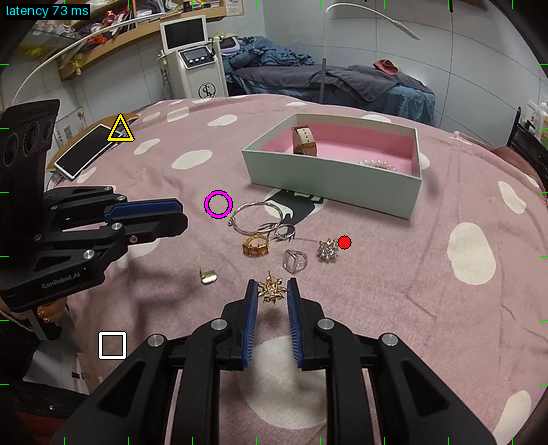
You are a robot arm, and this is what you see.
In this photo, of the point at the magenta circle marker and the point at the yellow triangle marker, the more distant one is the point at the yellow triangle marker.
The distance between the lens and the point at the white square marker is 11.9 centimetres.
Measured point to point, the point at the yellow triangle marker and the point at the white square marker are 78.6 centimetres apart.
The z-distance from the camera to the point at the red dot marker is 17.5 centimetres.
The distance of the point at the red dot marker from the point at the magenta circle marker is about 14.7 centimetres.
